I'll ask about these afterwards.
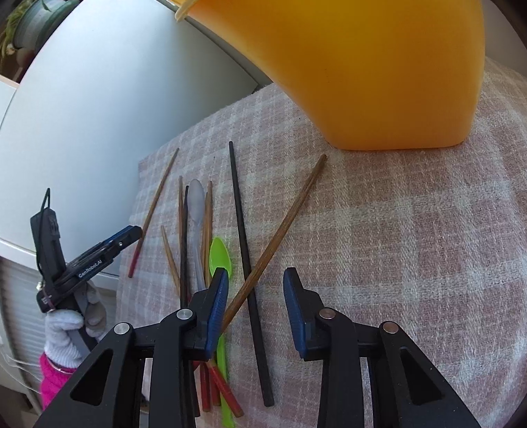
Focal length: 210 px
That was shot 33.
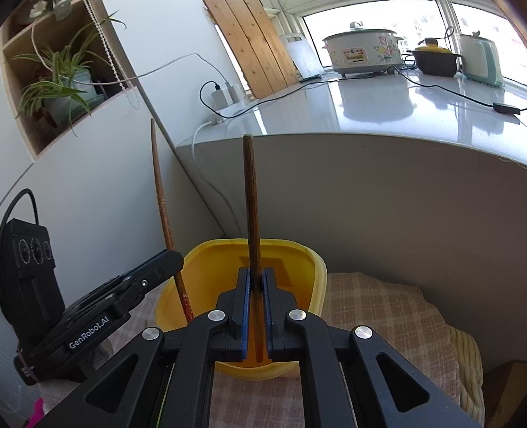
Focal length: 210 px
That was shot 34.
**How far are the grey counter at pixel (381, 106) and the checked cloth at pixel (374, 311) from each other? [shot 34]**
275 mm.

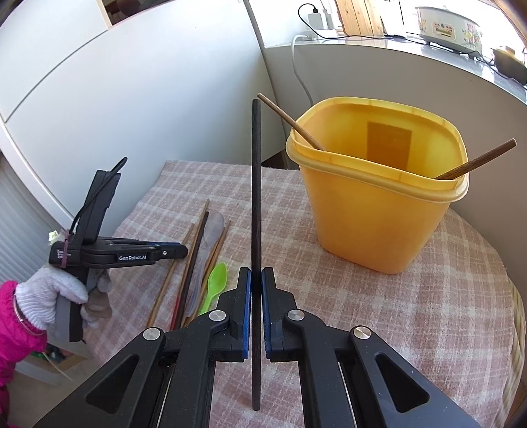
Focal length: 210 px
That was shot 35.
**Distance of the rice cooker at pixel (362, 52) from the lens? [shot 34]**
430 mm.

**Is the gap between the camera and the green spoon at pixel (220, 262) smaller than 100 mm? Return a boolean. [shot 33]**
False

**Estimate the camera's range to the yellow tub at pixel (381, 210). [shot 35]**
130 mm.

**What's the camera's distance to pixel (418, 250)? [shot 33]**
93 mm.

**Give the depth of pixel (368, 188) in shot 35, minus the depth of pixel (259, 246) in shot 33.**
-37 mm.

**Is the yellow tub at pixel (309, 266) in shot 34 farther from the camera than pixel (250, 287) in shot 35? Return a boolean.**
True

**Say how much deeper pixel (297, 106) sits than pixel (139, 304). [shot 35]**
225 mm.

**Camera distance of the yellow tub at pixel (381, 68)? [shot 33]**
61 mm.

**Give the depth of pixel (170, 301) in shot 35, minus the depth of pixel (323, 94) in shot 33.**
149 mm.

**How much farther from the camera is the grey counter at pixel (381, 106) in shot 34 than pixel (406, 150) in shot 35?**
61 mm.

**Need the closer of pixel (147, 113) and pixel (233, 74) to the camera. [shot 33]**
Pixel (147, 113).

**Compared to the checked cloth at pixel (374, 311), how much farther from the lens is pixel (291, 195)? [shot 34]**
97 mm.

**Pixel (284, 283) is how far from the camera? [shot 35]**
224 mm.

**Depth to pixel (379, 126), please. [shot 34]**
191 mm.

